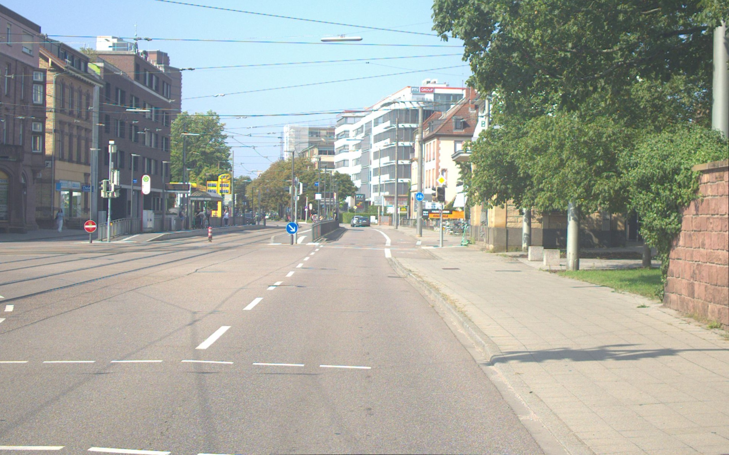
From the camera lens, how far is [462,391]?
1140cm

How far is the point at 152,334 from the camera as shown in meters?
16.0

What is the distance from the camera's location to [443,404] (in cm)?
1062

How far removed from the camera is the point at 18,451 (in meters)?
8.18

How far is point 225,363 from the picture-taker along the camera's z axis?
12.8 meters

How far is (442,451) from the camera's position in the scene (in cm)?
846

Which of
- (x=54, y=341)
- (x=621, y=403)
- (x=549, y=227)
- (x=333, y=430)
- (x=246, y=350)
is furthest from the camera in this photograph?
(x=549, y=227)

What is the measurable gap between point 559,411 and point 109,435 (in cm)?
368

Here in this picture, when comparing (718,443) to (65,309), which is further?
(65,309)

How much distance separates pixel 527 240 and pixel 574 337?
129 feet

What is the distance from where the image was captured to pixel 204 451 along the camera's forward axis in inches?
324

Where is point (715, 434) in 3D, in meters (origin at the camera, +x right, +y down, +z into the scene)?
(2.47, 1.47, 9.09)

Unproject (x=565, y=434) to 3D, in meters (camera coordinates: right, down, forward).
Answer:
(1.46, 1.50, 9.30)

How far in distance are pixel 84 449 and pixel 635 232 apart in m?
48.2

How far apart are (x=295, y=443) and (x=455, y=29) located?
16.1 meters

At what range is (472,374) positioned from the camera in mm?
12623

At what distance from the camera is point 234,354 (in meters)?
13.7

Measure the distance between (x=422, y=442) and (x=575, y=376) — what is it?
4171 millimetres

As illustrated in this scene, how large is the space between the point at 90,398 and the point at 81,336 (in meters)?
5.63

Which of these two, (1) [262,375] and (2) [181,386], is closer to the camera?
(2) [181,386]

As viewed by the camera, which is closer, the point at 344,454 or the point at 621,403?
the point at 344,454

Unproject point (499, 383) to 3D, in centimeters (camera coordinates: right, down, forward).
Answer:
(128, 149, 1212)

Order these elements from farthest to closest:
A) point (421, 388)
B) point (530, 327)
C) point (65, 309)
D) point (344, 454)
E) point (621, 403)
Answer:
point (65, 309) → point (530, 327) → point (421, 388) → point (621, 403) → point (344, 454)
